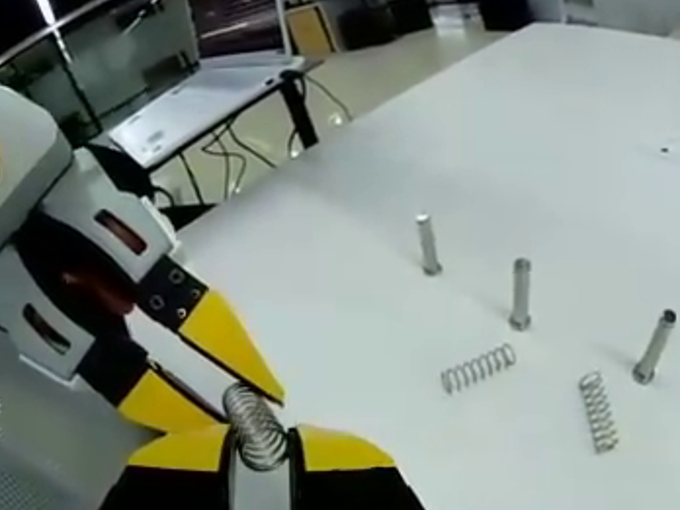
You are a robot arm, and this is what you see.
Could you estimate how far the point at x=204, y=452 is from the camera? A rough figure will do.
I'd say 3 inches.
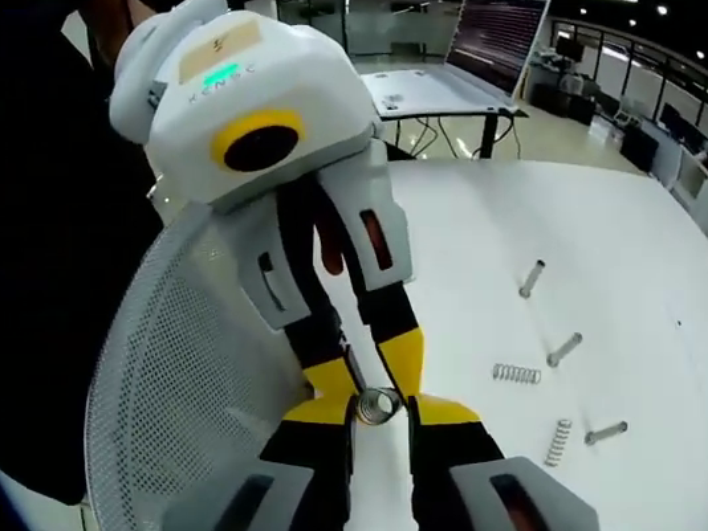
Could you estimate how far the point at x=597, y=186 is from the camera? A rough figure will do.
I'd say 19 inches.
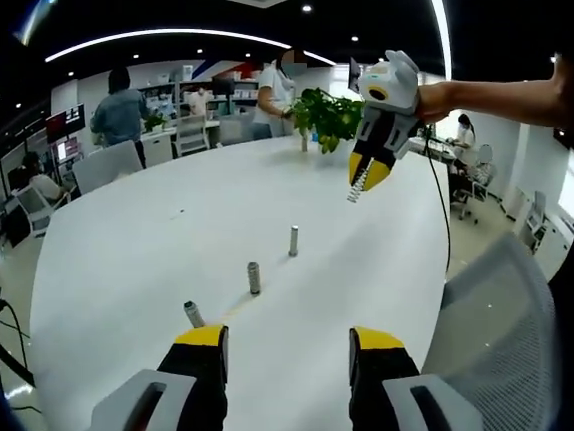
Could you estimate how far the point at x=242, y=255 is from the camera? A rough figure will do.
I'd say 14 inches.
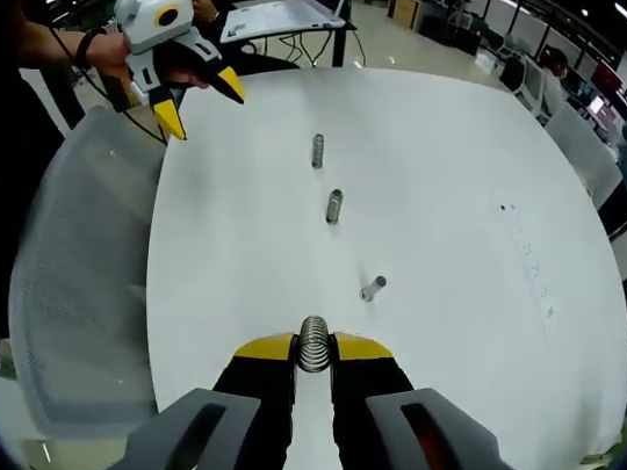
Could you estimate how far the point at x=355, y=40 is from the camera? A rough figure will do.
I'd say 103 inches.
